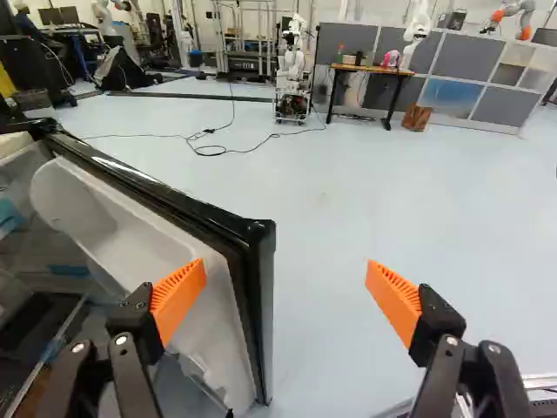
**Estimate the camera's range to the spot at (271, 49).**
Looking through the camera, the spot at (271, 49) is about 480.0 centimetres away.

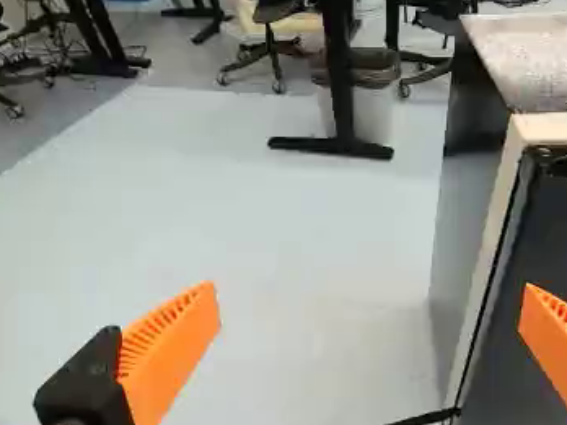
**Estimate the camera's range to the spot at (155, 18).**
Looking through the camera, the spot at (155, 18) is about 377.5 centimetres away.

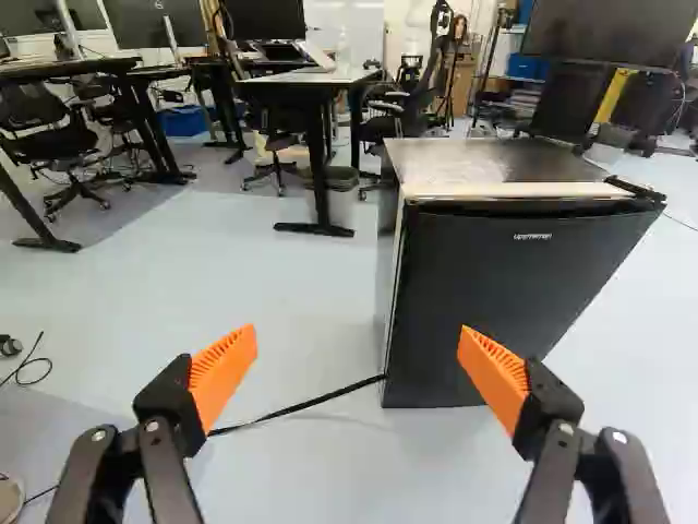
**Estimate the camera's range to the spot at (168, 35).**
Looking through the camera, the spot at (168, 35) is about 178.9 centimetres away.

